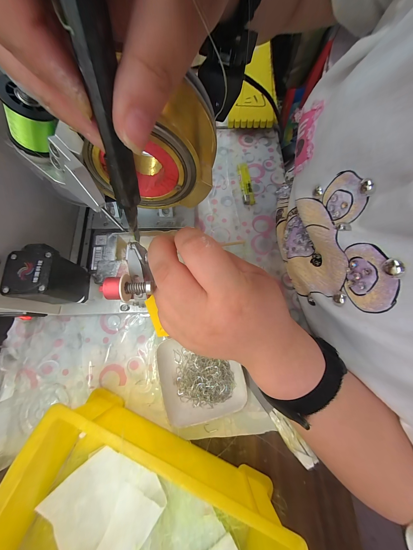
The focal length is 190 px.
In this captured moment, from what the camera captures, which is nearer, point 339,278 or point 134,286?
point 134,286

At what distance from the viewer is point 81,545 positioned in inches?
7.44

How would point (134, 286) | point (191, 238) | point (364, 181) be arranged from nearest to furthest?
point (191, 238) → point (134, 286) → point (364, 181)

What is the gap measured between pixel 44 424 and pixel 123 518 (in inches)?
4.90

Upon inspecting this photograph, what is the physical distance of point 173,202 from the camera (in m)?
0.193

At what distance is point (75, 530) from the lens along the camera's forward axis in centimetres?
19.4

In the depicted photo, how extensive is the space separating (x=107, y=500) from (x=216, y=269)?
27.9 cm

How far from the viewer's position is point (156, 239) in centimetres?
12.3

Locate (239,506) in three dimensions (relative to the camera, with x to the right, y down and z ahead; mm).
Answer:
(27, 188, 154)

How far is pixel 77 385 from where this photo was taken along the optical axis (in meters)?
0.241

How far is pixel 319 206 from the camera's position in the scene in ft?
0.683

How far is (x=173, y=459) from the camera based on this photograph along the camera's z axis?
0.171 m

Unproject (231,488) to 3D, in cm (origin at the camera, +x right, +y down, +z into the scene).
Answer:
(2.2, 18.9, 16.8)

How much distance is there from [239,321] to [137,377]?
0.200 meters

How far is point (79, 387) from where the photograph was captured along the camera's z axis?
24.1 centimetres

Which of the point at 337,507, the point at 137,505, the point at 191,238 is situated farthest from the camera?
the point at 337,507

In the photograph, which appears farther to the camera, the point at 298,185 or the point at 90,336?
the point at 90,336

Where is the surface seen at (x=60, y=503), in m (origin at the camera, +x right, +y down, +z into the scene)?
(-0.154, 0.241, 0.200)

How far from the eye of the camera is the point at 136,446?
165 millimetres

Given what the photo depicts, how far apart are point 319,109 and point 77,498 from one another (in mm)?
478

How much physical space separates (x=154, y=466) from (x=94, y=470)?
111 millimetres

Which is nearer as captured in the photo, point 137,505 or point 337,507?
point 137,505

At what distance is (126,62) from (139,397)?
28.9 centimetres
